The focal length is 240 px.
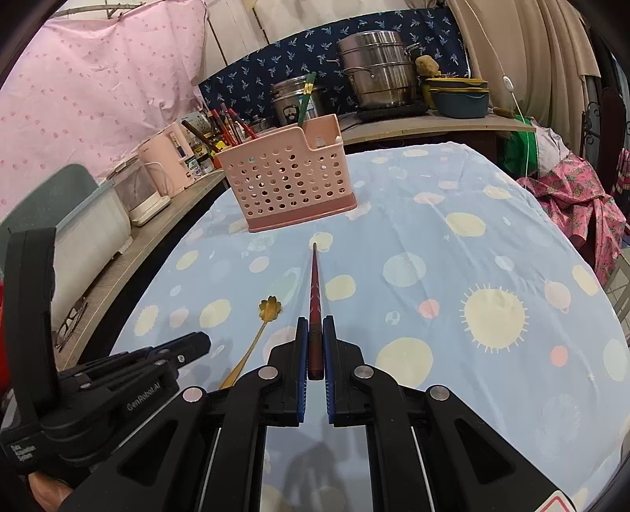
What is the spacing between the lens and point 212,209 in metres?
0.556

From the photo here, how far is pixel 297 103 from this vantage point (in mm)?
846

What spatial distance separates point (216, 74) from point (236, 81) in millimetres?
146

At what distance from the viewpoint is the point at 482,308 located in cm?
18.2

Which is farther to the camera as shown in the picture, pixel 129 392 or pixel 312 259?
pixel 312 259

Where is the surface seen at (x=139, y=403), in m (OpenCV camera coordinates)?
(-0.080, 0.063, 0.075)

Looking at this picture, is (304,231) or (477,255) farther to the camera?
(304,231)

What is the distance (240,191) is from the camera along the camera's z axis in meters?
0.363

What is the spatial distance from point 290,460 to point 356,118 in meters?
1.126

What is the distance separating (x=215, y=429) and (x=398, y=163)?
0.531 m

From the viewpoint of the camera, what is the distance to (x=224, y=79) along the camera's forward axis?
3.315 feet

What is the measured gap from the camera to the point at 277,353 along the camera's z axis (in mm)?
93

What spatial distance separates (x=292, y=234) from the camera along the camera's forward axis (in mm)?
359

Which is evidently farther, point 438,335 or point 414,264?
point 414,264

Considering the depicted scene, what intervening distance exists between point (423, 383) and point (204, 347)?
170mm

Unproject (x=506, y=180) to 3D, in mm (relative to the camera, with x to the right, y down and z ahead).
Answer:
(338, -150, 319)

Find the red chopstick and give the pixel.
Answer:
(315, 292)

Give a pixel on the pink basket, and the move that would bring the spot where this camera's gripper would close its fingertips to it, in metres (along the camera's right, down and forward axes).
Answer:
(288, 185), offset (-0.044, -0.156, 0.224)

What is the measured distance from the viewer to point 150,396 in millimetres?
84
